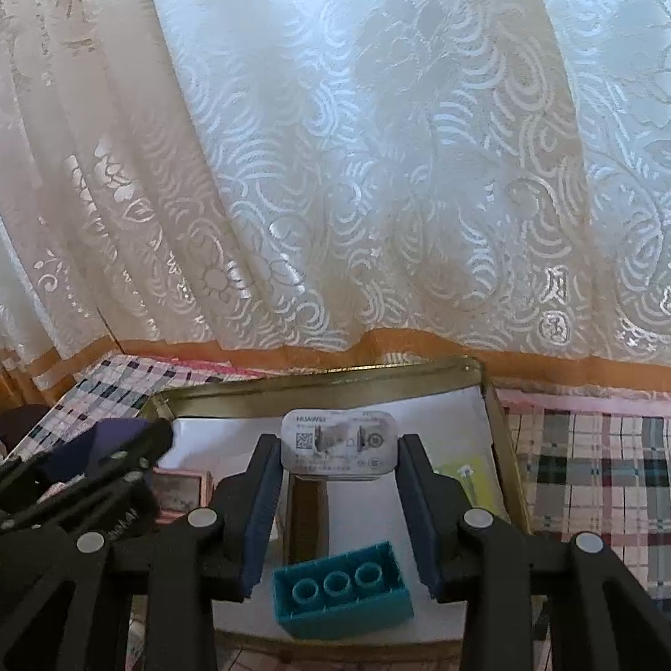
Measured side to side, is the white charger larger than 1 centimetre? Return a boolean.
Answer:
True
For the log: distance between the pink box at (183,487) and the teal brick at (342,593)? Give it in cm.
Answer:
About 12.5 centimetres
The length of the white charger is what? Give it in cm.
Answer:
About 3.5 centimetres
